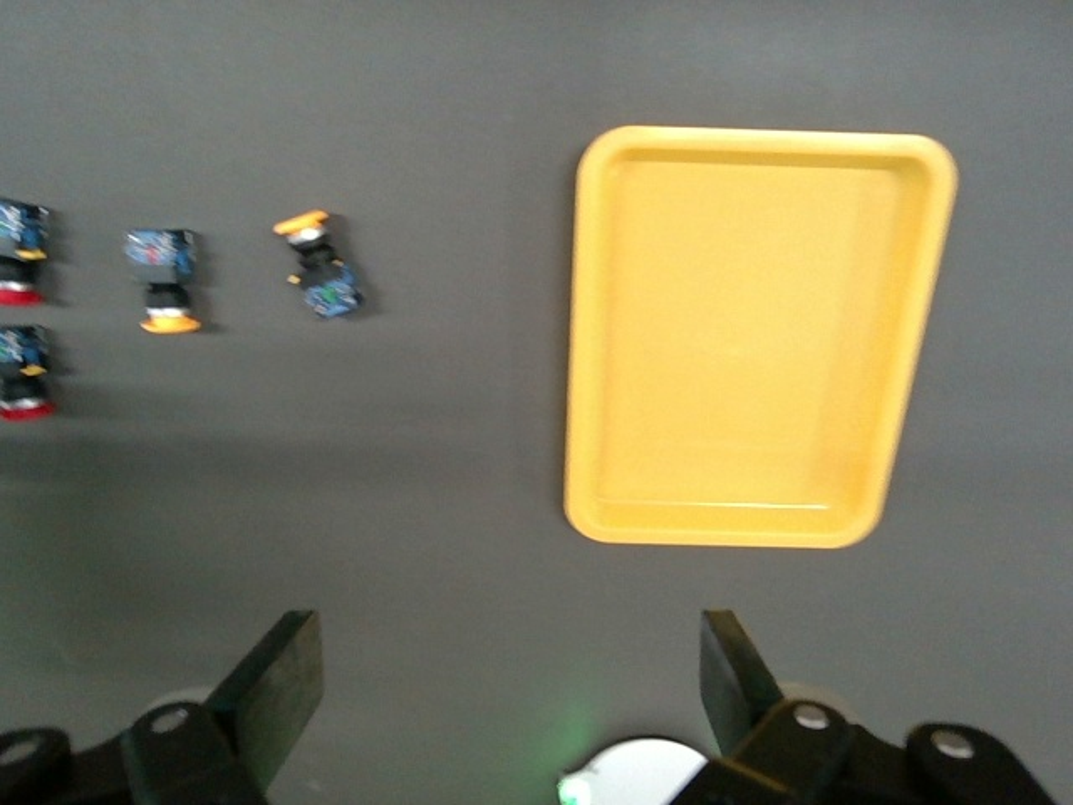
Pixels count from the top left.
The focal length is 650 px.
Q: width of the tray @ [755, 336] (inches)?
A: 10.6
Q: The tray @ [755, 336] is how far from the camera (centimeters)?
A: 52.1
